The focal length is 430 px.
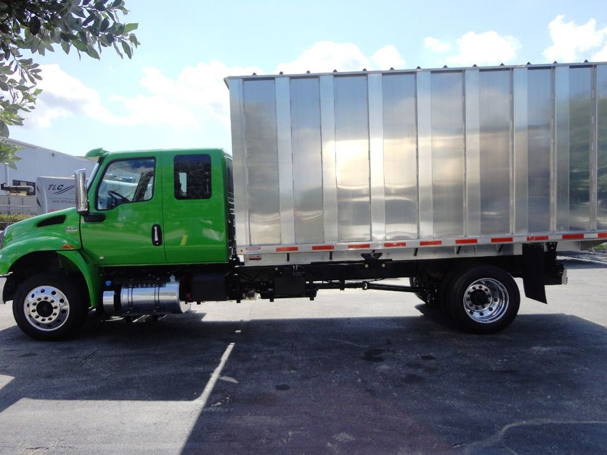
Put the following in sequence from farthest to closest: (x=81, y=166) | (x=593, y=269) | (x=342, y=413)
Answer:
(x=81, y=166), (x=593, y=269), (x=342, y=413)

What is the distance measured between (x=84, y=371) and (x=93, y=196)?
7.76 feet

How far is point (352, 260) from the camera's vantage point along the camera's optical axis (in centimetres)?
593

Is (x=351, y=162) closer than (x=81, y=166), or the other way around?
(x=351, y=162)

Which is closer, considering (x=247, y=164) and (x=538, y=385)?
(x=538, y=385)

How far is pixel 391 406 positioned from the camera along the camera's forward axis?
12.9 feet

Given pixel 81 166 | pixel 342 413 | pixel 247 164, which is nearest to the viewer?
pixel 342 413

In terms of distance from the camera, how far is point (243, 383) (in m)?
4.51

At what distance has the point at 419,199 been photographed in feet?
18.8

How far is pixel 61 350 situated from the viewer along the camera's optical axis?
572cm

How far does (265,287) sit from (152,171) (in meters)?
2.26

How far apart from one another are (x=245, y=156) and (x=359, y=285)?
2481mm

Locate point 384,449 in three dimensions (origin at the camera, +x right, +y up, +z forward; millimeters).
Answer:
(614, -1677, 3242)

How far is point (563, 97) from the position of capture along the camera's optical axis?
570 centimetres

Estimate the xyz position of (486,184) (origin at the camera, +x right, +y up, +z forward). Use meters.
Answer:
(2.47, 0.58, 5.76)

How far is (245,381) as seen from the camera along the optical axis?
458cm

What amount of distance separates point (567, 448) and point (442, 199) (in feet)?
10.7

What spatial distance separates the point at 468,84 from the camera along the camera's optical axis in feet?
18.7

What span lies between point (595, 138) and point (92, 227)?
6926mm

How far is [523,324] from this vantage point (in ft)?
21.6

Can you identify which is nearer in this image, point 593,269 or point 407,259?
point 407,259

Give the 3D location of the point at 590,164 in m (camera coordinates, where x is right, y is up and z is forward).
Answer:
(3.88, 0.85, 5.76)

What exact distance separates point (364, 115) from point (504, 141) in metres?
1.92
